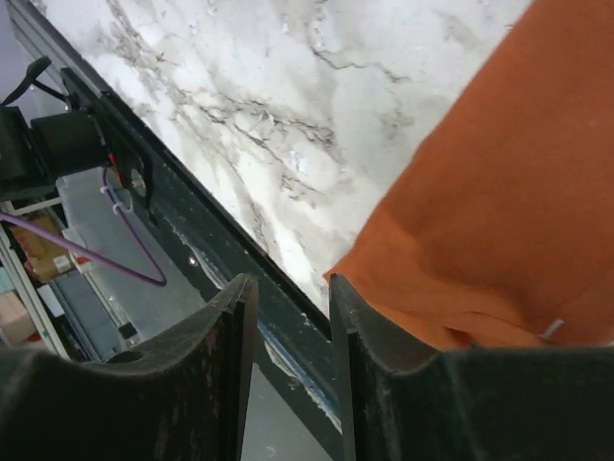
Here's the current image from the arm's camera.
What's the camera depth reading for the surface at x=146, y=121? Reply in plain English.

It's about 13.7 inches away.

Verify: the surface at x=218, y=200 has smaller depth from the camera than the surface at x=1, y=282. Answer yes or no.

yes

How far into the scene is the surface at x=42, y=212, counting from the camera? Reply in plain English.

I'd estimate 92.7 inches.

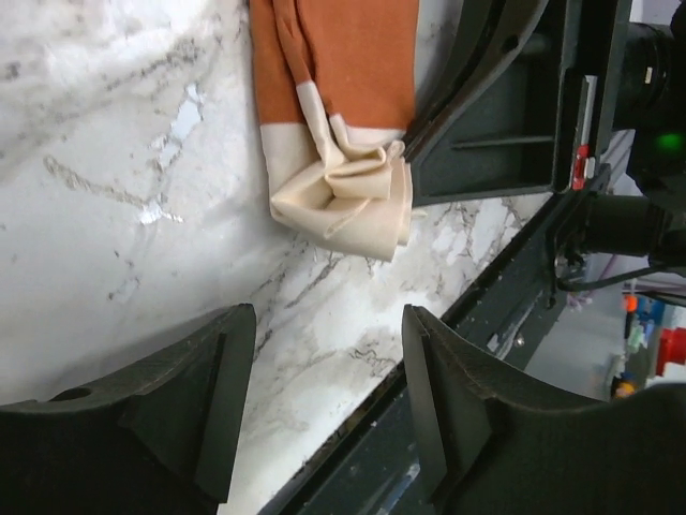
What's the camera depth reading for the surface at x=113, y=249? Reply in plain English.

It's about 4.6 inches away.

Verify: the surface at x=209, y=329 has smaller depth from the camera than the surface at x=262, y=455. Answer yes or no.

yes

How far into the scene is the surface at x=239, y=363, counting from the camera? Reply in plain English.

I'd estimate 4.9 inches.

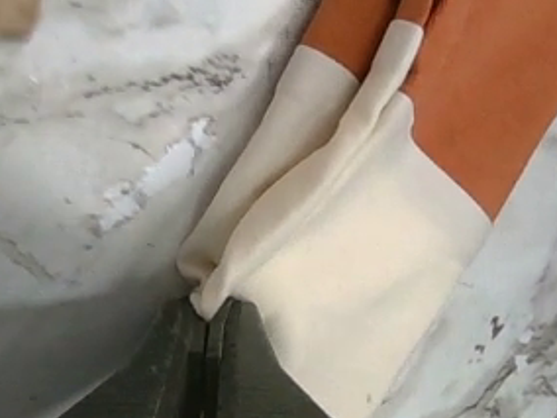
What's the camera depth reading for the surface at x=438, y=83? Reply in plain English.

It's about 6.3 inches away.

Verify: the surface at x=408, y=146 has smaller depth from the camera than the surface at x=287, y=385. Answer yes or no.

no

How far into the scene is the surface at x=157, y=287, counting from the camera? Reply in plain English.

I'd estimate 5.7 inches.

